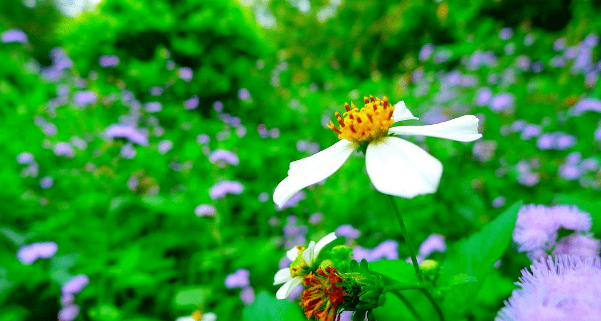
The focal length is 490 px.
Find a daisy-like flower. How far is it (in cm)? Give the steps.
Pixel: (379, 151)
Edge pixels: (275, 188), (477, 131)
Size in the image = √((477 - 275)² + (188 - 131)²) = 210 px
Real size ≈ 3.1 cm
Distance = focal length · real size / size in the image = 490 · 3.1 / 210 = 7.2 cm
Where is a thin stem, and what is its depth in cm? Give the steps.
Pixel: (406, 239)
Edge pixels: (391, 195), (421, 281)
Size in the image = √((421 - 391)² + (281 - 195)²) = 91 px
Real size ≈ 1.3 cm
Distance = focal length · real size / size in the image = 490 · 1.3 / 91 = 7.0 cm
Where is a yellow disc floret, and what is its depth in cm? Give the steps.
Pixel: (364, 120)
Edge pixels: (334, 131), (393, 110)
Size in the image = √((393 - 334)² + (131 - 110)²) = 63 px
Real size ≈ 1.0 cm
Distance = focal length · real size / size in the image = 490 · 1.0 / 63 = 7.8 cm
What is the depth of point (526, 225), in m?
0.092
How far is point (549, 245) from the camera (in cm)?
9.1
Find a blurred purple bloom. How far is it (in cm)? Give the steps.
Pixel: (126, 133)
Edge pixels: (106, 128), (147, 139)
Size in the image = √((147 - 106)² + (139 - 128)²) = 42 px
Real size ≈ 2.1 cm
Distance = focal length · real size / size in the image = 490 · 2.1 / 42 = 24.5 cm
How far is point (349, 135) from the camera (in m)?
0.078
